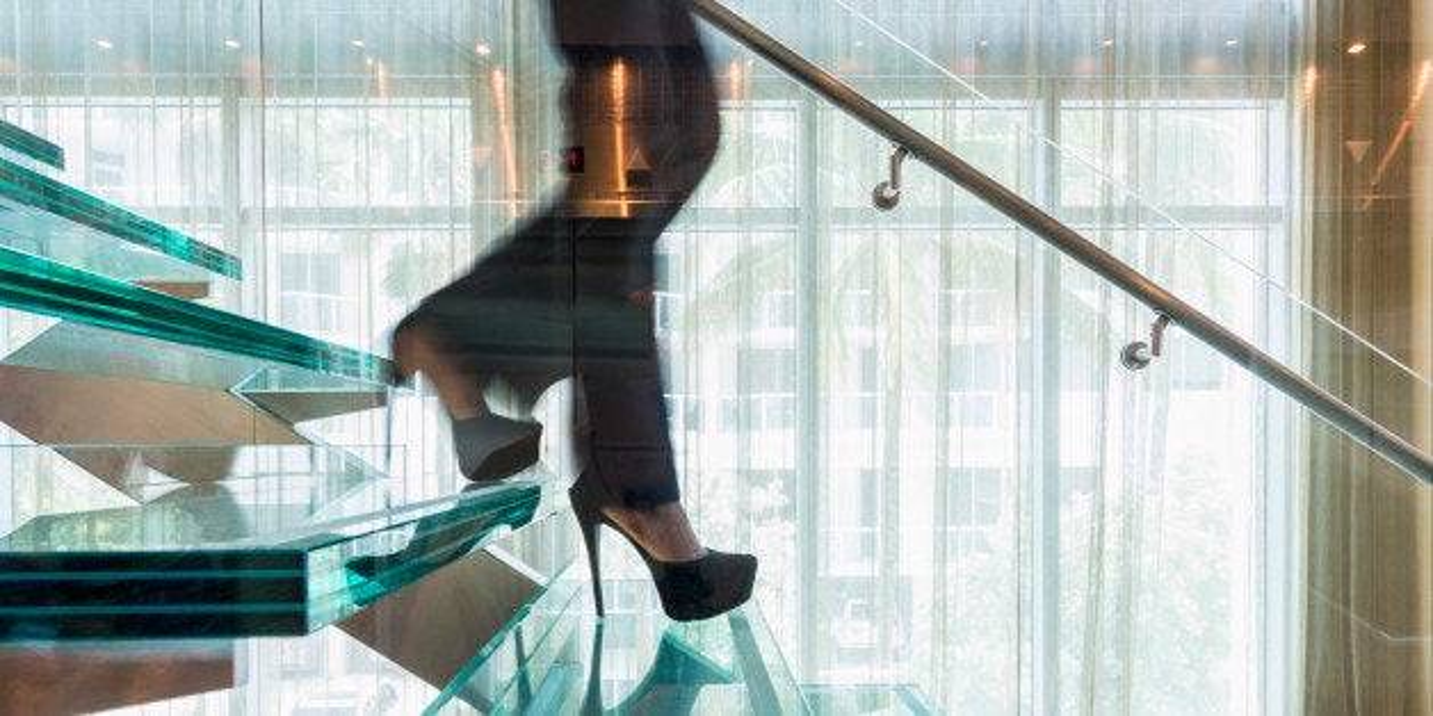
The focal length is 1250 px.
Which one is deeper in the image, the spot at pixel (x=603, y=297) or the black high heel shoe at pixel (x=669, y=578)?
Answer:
spot at pixel (x=603, y=297)
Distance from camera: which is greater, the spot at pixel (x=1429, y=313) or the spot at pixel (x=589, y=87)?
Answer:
spot at pixel (x=1429, y=313)
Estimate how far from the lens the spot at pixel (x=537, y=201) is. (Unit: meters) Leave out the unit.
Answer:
1.61
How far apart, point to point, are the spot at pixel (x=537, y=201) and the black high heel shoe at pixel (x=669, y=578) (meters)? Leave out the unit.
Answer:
0.52
